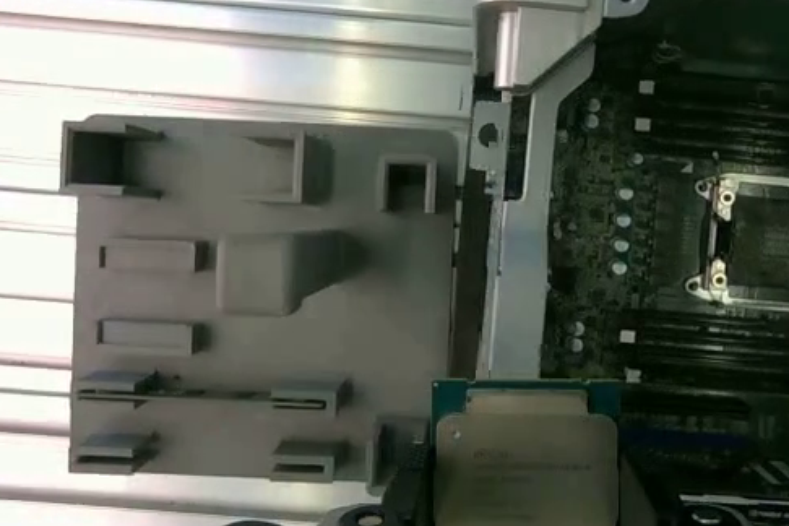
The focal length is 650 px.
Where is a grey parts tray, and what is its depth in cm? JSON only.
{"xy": [263, 294], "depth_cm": 23.4}
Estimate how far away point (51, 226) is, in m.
0.375
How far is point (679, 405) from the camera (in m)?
0.365
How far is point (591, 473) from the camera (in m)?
0.150
